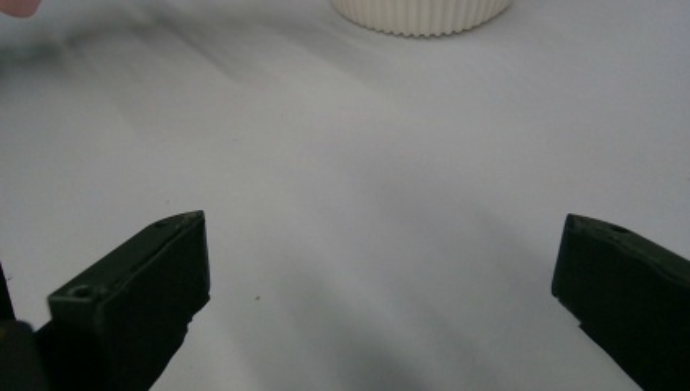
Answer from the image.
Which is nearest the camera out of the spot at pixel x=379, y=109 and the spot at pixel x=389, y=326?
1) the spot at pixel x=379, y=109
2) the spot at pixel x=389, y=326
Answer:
2
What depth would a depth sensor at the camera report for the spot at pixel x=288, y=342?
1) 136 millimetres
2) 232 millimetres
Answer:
1
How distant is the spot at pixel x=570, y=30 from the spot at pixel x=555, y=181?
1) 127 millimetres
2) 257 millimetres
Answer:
1
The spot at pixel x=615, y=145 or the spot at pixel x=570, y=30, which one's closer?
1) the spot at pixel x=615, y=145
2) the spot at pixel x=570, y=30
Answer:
1
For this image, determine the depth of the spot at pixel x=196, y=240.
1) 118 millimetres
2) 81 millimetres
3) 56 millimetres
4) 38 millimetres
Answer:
2
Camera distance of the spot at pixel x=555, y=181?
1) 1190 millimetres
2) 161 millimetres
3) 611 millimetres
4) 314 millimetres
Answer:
2
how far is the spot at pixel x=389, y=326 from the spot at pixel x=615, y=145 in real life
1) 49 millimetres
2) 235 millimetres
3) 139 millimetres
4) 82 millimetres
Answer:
3
